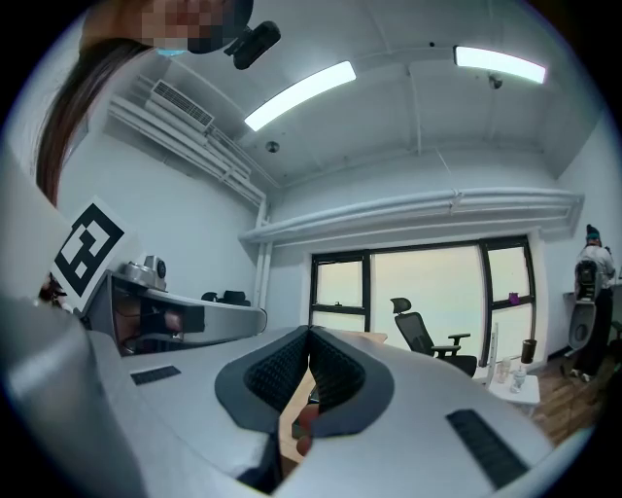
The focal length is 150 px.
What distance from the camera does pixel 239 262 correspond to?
2.312m

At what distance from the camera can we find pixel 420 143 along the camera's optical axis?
4.844 feet

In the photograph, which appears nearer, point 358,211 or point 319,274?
point 358,211

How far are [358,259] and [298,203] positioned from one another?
1.364 m

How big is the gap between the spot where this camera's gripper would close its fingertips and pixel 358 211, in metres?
1.571

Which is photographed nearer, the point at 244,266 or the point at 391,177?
the point at 391,177

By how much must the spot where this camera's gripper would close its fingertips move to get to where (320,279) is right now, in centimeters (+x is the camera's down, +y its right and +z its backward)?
(44.3, 12.8, -231.0)

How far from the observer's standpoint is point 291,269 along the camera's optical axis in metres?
2.327

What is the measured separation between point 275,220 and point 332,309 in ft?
6.078

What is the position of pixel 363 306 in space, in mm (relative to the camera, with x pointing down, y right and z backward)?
(804, 722, -1927)

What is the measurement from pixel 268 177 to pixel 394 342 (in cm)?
329.2

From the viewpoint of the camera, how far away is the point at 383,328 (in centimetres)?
175.9

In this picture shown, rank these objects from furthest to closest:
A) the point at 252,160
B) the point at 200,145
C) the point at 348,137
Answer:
the point at 252,160 → the point at 348,137 → the point at 200,145

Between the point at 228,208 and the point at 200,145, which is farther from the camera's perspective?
the point at 228,208

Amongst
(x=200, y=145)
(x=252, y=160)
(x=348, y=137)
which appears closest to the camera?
(x=200, y=145)

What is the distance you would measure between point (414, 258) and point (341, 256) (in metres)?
1.091

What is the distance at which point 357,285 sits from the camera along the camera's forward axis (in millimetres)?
2104

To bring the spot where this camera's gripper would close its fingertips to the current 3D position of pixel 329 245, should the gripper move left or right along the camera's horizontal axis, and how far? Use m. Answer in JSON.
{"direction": "right", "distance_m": 0.258}

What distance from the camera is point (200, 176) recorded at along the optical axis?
1.767 metres

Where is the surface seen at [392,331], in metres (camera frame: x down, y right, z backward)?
(1.104, 1.078, -1.691)

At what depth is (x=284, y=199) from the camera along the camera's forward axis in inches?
105.40

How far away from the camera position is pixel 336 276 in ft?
7.540

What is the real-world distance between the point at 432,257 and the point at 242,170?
3.134 metres

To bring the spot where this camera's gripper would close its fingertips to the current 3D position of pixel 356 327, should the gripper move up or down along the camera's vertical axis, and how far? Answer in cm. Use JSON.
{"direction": "down", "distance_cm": 107.0}

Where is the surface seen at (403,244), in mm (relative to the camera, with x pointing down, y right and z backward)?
(-77, 1232, -1788)

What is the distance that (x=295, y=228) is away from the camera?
6.459 feet

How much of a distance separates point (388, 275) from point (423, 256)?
22.44 inches
